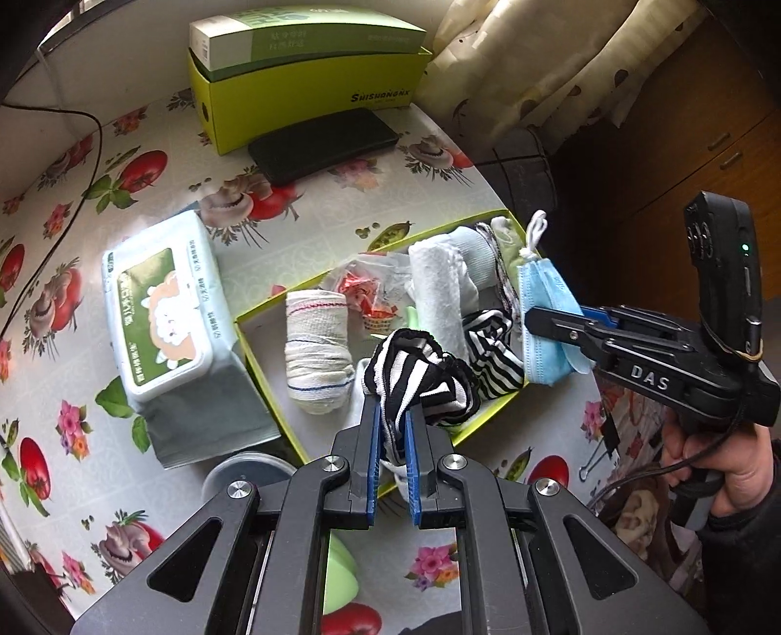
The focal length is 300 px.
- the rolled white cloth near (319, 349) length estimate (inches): 3.2
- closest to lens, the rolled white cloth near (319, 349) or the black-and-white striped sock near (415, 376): black-and-white striped sock
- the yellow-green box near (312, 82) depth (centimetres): 23.2
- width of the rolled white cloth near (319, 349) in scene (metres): 0.043
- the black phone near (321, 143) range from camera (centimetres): 27.6
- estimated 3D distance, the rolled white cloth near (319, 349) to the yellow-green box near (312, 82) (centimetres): 27.9
